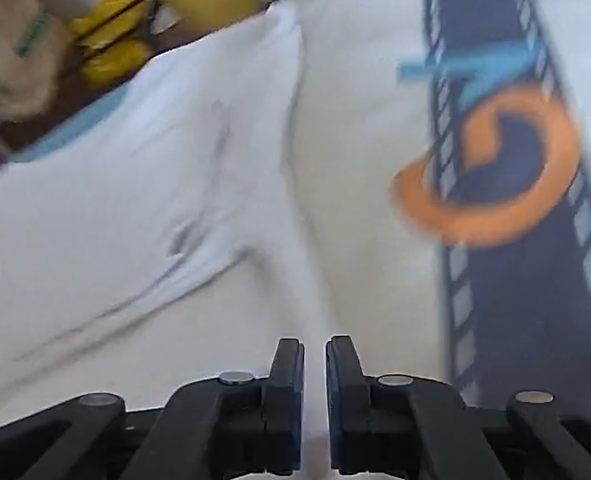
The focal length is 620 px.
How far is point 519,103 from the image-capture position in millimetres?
256

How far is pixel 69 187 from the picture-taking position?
0.44 metres

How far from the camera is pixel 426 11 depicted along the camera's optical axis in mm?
337

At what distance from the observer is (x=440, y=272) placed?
0.759 ft

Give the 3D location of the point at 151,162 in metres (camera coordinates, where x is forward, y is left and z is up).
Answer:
(0.393, 0.092, 0.049)

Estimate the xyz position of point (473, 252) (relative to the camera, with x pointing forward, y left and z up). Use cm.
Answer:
(22.8, -6.6, -0.5)

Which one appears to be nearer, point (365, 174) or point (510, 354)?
point (510, 354)

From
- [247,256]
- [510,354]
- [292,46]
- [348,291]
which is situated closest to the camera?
[510,354]

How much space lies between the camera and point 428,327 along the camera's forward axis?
0.723 feet

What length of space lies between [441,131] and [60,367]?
0.23 meters

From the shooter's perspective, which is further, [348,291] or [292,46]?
[292,46]

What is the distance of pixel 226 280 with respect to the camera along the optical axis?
0.29 meters

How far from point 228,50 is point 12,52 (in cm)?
135.5

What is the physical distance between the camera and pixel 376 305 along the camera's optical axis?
239 mm

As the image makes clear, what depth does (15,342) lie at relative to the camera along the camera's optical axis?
0.37m

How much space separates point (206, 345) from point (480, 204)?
132 millimetres

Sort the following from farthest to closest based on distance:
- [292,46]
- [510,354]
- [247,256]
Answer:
[292,46], [247,256], [510,354]

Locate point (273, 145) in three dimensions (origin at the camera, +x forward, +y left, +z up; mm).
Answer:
(328, 12, 49)

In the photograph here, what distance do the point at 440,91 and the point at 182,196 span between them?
0.15m

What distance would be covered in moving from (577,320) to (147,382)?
18.8 centimetres

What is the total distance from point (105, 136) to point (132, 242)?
0.464 feet

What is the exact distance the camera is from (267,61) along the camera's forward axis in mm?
386
